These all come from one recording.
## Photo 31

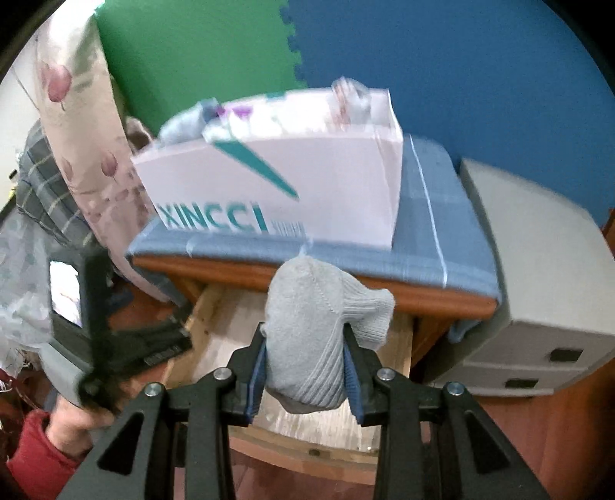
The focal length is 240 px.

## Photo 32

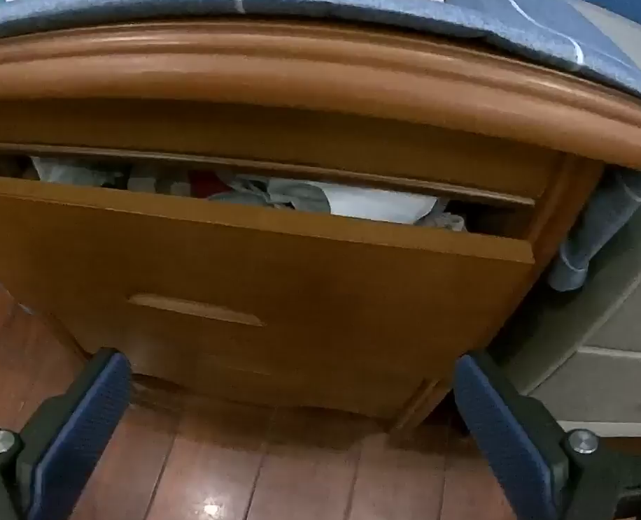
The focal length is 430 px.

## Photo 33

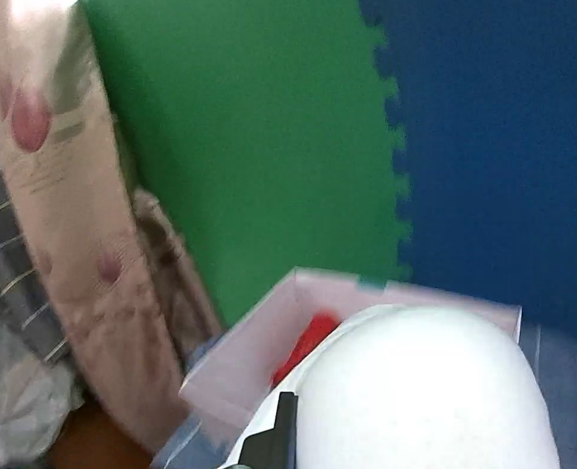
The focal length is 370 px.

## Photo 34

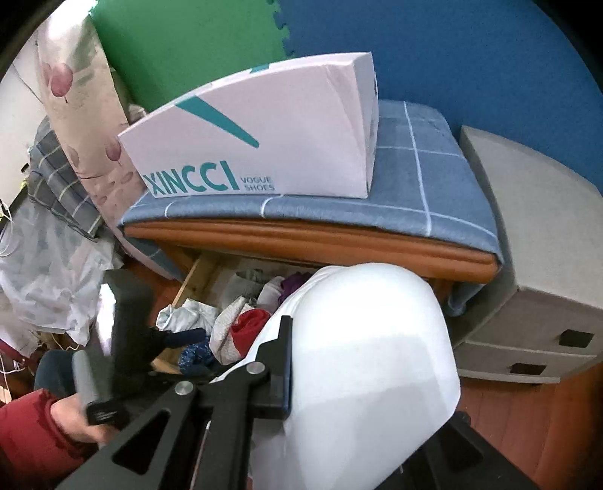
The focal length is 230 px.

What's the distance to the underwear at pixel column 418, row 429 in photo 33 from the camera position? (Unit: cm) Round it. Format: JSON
{"value_cm": 7}

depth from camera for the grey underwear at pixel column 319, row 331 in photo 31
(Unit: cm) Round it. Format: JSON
{"value_cm": 11}

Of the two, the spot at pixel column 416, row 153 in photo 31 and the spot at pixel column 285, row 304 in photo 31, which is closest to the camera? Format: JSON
{"value": "spot at pixel column 285, row 304 in photo 31"}

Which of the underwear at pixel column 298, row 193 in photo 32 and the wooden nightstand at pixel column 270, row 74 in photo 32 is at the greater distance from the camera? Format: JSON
{"value": "underwear"}

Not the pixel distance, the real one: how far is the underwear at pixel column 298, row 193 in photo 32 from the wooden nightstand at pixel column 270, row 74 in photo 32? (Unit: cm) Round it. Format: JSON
{"value_cm": 11}

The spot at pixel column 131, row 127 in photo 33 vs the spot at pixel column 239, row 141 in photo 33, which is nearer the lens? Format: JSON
{"value": "spot at pixel column 239, row 141 in photo 33"}

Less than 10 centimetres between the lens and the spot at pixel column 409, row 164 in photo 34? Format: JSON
{"value": false}

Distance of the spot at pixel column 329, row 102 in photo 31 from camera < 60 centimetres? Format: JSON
{"value": true}

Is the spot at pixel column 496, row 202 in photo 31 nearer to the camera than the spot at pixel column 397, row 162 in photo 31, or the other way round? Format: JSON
{"value": "spot at pixel column 397, row 162 in photo 31"}

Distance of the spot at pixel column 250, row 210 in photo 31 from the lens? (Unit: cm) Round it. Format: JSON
{"value_cm": 23}

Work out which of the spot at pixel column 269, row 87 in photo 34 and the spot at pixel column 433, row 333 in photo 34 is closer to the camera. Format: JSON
{"value": "spot at pixel column 433, row 333 in photo 34"}

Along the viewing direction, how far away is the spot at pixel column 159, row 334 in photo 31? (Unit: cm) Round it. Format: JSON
{"value_cm": 17}

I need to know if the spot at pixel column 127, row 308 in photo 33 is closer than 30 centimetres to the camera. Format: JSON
{"value": false}

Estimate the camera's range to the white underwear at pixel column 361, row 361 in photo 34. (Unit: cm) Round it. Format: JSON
{"value_cm": 8}

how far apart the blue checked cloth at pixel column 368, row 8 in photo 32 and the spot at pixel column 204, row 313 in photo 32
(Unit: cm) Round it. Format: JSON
{"value_cm": 25}

